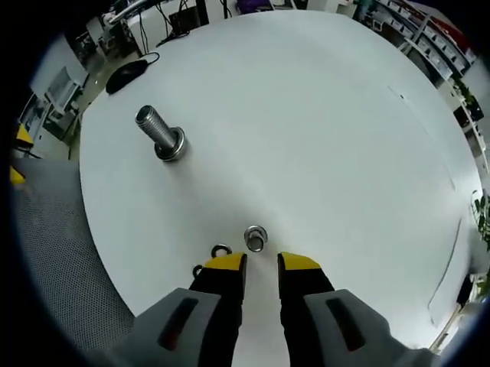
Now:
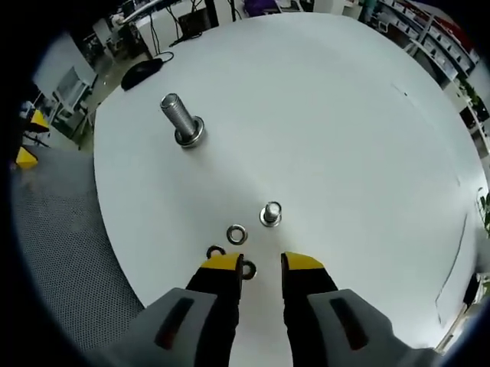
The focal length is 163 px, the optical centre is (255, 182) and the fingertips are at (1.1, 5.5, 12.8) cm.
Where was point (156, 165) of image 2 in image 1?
[139, 179]
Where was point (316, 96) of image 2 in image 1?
[310, 99]
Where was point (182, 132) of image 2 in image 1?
[162, 146]
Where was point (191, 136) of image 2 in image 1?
[172, 149]
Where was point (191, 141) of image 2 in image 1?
[172, 154]
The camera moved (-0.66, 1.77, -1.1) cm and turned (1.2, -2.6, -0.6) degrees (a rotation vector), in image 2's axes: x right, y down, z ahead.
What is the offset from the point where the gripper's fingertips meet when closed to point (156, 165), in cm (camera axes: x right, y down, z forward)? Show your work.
Match in image 1: (139, 179)
Lens distortion: too large to triangulate
Estimated depth ≈ 16.8 cm
Right of the camera ≈ -11.8 cm
Down from the camera ≈ -2.1 cm
Offset = (right, down, depth) - fingertips = (-11.8, -2.1, 16.8) - (1.1, 5.5, 12.8) = (-12.9, -7.6, 4.0) cm
Between the fingers? no
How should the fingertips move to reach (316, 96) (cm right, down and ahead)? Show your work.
Match in image 1: (310, 99)
Lens distortion: too large to triangulate
Estimated depth ≈ 18.4 cm
Right of the camera ≈ 8.2 cm
Down from the camera ≈ -11.6 cm
Offset = (right, down, depth) - fingertips = (8.2, -11.6, 18.4) - (1.1, 5.5, 12.8) = (7.1, -17.1, 5.6) cm
Between the fingers? no
